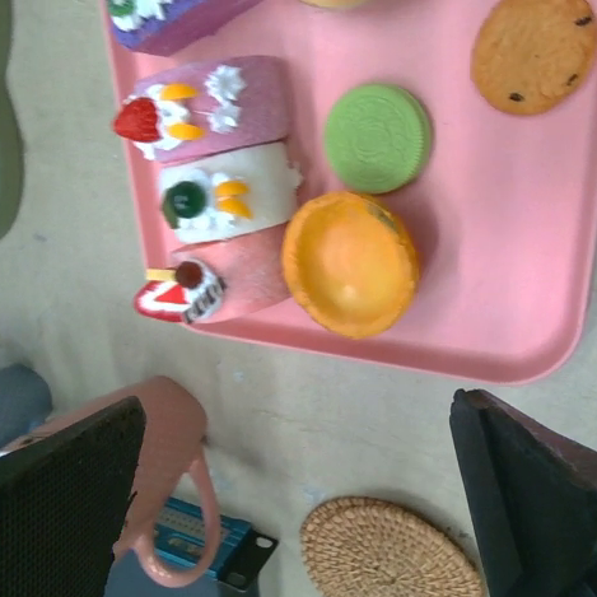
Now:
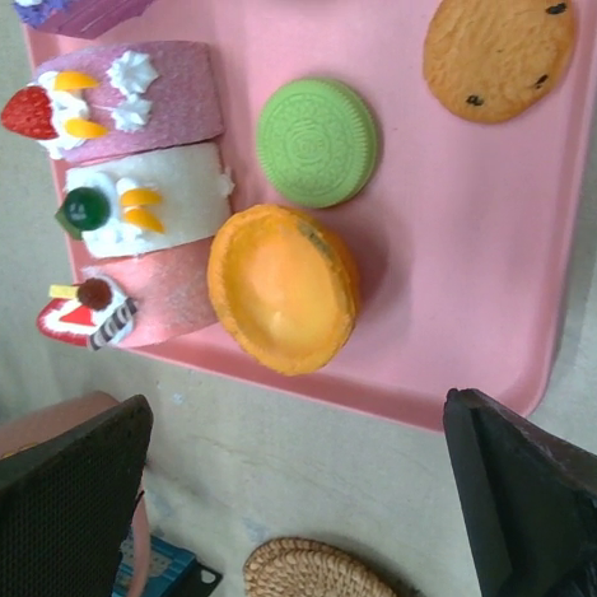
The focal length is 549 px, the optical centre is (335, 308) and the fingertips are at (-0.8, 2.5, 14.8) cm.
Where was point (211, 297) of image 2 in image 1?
[286, 275]
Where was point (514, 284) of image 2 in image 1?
[551, 250]
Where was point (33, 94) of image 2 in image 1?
[143, 104]
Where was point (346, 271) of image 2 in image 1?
[411, 244]
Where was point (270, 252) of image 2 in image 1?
[340, 232]
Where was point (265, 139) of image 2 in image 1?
[331, 136]
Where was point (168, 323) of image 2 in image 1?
[250, 299]
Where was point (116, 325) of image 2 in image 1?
[209, 300]
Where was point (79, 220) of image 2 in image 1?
[183, 209]
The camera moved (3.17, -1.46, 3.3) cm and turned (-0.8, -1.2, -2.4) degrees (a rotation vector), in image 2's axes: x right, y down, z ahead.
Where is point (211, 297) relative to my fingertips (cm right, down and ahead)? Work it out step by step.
Match in image 1: (286, 275)
Lens distortion: small
With the camera's turn undone = (286, 275) rotated by (0.8, 1.2, 2.4) degrees = (299, 266)
Shift in x = 299 − 211 = 88 px
Pixels from centre = 299 − 335 = -36 px
Depth = (focal length × move right − pixels from centre × move ahead) / shift = (549 × 3.17 − (-36) × 3.3) / 88 = (1740.33 − (-118.8)) / 88 = 1859.13 / 88 = 21.1 cm
Right of the camera = (x − centre x) × depth / focal length = (211 − 335) × 21.1 / 549 = -4.8 cm
Down from the camera = (y − centre y) × depth / focal length = (297 − 308) × 21.1 / 549 = -0.4 cm
Offset = (right, down, depth) − fingertips = (-4.8, -0.4, 21.1) − (-0.8, 2.5, 14.8) = (-4.0, -2.9, 6.3) cm
Is that point where the fingertips would close? no
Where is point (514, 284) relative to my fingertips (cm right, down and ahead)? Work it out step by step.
Match in image 1: (551, 250)
Lens distortion: small
With the camera's turn undone = (551, 250) rotated by (0.8, 1.2, 2.4) degrees = (567, 251)
Shift in x = 567 − 514 = 53 px
Pixels from centre = 567 − 335 = 232 px
Depth = (focal length × move right − pixels from centre × move ahead) / shift = (549 × 3.17 − 232 × 3.3) / 53 = (1740.33 − 765.6) / 53 = 974.73 / 53 = 18.4 cm
Right of the camera = (x − centre x) × depth / focal length = (514 − 335) × 18.4 / 549 = 6.0 cm
Down from the camera = (y − centre y) × depth / focal length = (284 − 308) × 18.4 / 549 = -0.8 cm
Offset = (right, down, depth) − fingertips = (6.0, -0.8, 18.4) − (-0.8, 2.5, 14.8) = (6.8, -3.3, 3.6) cm
Is that point where the fingertips would close? no
